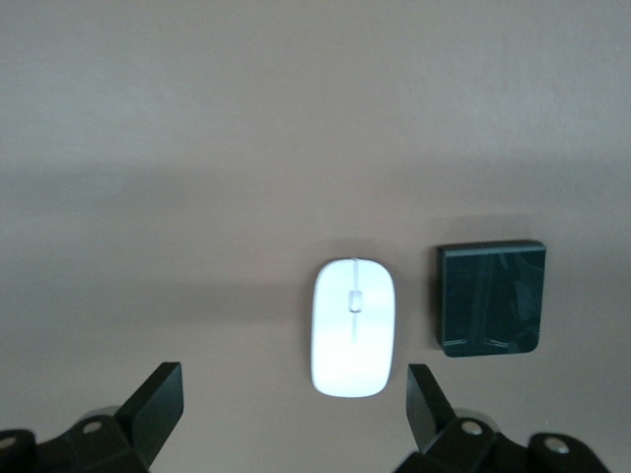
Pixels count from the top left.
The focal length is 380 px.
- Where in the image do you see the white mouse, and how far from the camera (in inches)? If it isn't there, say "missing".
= (353, 327), 10 inches
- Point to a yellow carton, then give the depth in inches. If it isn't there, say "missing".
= missing
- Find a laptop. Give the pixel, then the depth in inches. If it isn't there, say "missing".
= missing
